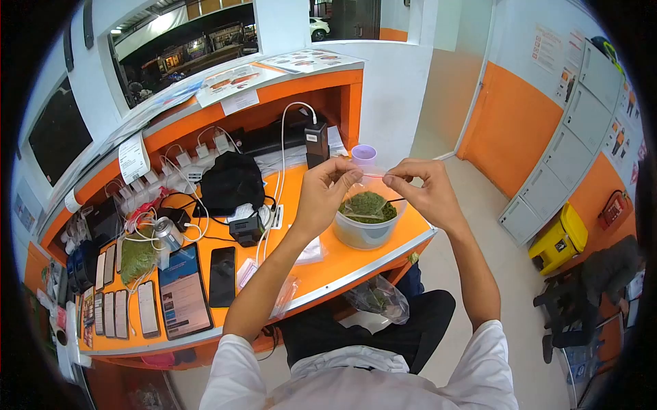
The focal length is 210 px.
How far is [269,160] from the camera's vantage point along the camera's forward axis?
2.130ft

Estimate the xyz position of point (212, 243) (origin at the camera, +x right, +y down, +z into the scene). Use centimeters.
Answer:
(-33.1, 10.0, 50.5)

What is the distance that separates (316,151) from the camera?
57.6 centimetres

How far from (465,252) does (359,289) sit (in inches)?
20.58

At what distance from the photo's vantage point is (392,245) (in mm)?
507

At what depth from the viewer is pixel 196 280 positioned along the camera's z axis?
43.3cm

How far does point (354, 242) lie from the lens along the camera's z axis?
47.3 cm

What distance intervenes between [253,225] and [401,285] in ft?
2.39

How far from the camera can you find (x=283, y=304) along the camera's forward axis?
0.41m

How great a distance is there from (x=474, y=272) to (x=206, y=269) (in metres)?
0.58

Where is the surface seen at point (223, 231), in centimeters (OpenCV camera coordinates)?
(-30.8, 6.9, 53.4)

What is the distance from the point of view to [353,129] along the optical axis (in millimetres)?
654

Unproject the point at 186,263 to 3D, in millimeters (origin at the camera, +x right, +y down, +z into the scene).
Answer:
(-402, 155, 461)

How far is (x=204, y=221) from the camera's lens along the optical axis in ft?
1.78

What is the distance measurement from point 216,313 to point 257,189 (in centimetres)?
34.6

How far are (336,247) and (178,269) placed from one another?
1.452 ft

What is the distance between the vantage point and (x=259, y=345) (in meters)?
0.94

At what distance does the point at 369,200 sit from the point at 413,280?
0.80 meters
